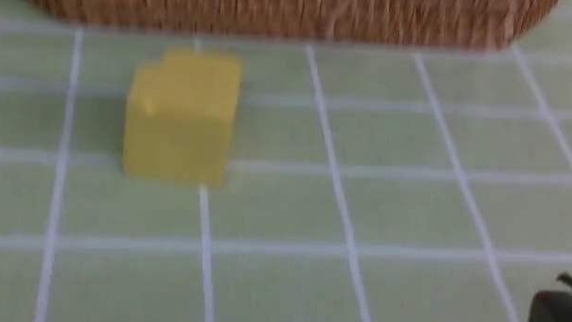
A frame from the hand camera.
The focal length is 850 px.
I need the actual distance from pixel column 520, row 308 to pixel column 51, row 98, not the on-screen one. I need it in cm. Leave out the unit.
Answer:
18
Compute the depth of pixel column 520, row 308 in camera coordinates. I need it in cm. Leave out the unit.
Answer:
28
Range to pixel column 369, row 203 in cm? Leave out the unit.
Answer:
30
Which one is closer up, pixel column 251, row 24 or pixel column 328, row 252?
Answer:
pixel column 328, row 252
From where this photo was taken, how far away is pixel column 51, row 98 in cm? Leave out the unit.
Answer:
31
How far from pixel column 525, row 149 is pixel column 369, row 203 in cm? Leave out the unit.
Answer:
8
What distance separates pixel column 328, row 252 from pixel column 251, row 24 in cm? Leave out the unit.
Answer:
11
